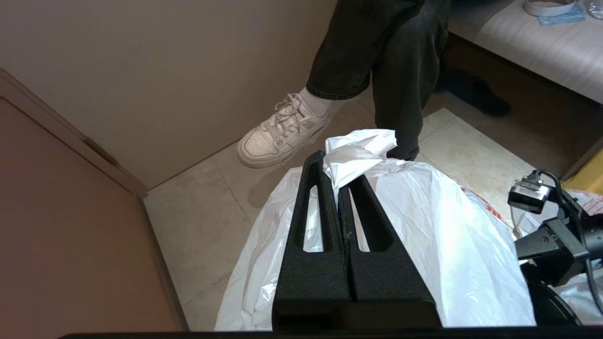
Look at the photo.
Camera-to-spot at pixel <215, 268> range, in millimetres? 821 mm
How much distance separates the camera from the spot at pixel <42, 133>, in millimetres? 616 mm
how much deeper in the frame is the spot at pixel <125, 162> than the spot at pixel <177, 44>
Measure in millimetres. 111 mm
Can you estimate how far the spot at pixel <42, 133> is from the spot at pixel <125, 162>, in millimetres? 224 mm
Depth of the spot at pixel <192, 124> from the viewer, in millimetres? 878 mm
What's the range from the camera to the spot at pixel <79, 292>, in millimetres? 448 mm
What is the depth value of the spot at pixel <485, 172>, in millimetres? 858 mm
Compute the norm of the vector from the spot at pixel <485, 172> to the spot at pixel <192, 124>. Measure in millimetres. 842 mm
